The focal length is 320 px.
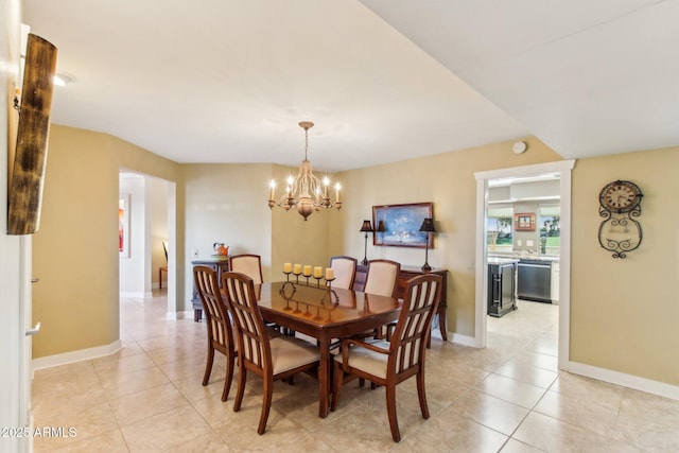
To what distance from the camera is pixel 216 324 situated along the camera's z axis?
2836mm

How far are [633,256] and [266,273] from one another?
448 centimetres

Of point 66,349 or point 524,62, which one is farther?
point 66,349

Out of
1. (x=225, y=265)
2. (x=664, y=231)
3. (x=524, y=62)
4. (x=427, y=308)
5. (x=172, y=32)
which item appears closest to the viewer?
(x=524, y=62)

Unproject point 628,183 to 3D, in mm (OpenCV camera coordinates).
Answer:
(2691, -405, 2951)

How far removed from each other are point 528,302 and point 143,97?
719 cm

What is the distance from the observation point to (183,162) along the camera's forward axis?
5.13 m

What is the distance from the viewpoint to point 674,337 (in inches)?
109

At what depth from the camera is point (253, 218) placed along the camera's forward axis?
5.18m

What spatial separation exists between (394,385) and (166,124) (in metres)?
3.27

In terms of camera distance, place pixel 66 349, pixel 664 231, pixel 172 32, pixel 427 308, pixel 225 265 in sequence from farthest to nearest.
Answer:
pixel 225 265 > pixel 66 349 > pixel 664 231 > pixel 427 308 > pixel 172 32

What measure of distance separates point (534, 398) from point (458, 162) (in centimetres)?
273

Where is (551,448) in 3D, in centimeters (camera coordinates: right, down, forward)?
(140, 147, 210)

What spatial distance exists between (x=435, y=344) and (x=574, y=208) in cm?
221

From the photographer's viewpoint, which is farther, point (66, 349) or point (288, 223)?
point (288, 223)

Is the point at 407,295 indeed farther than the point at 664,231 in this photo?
No

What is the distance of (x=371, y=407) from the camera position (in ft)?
8.39

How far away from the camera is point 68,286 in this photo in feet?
11.2

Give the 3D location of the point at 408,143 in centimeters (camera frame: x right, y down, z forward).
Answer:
(86, -102, 392)

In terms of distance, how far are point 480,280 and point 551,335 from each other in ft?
5.06

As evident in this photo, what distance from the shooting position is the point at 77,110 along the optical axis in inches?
116

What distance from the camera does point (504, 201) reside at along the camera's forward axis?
22.9ft

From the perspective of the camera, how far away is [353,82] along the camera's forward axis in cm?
229
